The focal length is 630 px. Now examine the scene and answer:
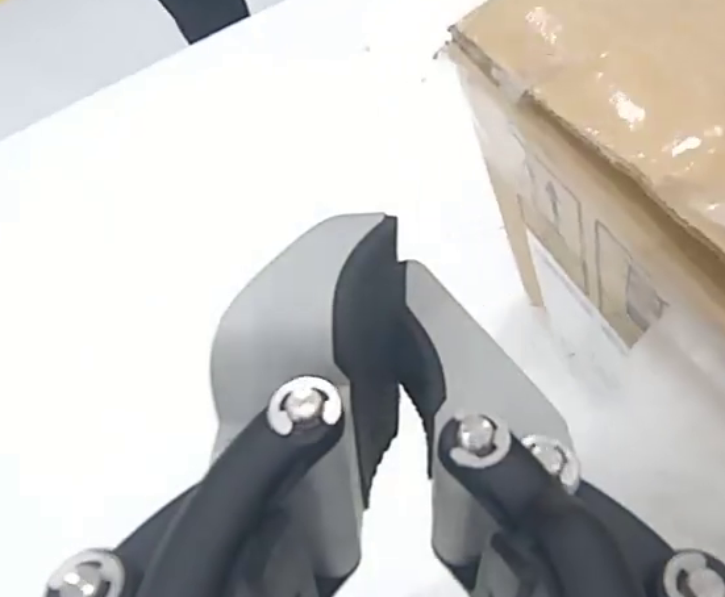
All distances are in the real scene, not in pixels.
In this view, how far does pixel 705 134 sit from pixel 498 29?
0.188ft

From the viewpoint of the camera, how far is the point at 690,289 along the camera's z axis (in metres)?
0.109

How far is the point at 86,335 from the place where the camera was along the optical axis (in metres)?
0.374

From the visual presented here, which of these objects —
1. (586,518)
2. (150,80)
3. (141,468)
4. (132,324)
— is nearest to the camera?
(586,518)

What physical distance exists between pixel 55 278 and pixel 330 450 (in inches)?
14.53

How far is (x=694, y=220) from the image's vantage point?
0.340ft

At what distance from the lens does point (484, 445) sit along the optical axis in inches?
3.50

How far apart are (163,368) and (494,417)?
285 mm

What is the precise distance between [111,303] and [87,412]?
0.066 meters

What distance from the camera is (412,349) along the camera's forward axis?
0.116 m

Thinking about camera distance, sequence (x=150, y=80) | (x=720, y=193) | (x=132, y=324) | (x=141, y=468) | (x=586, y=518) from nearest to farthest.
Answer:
(x=586, y=518) → (x=720, y=193) → (x=141, y=468) → (x=132, y=324) → (x=150, y=80)

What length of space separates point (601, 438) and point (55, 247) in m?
0.351

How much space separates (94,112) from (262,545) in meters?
0.461

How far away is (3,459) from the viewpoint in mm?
354

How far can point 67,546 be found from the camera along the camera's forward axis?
318 millimetres

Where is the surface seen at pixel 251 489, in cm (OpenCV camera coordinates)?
(-1.4, 2.5, 8.3)

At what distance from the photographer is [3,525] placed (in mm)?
335

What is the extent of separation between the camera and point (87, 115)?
469 millimetres

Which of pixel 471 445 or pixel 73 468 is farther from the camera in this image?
pixel 73 468

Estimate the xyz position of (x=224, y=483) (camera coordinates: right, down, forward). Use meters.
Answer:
(-0.018, 0.024, 0.084)

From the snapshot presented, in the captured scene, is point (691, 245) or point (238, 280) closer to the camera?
point (691, 245)

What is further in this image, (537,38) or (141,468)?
(141,468)

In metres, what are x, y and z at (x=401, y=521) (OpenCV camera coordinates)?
(0.017, 0.095, 0.271)
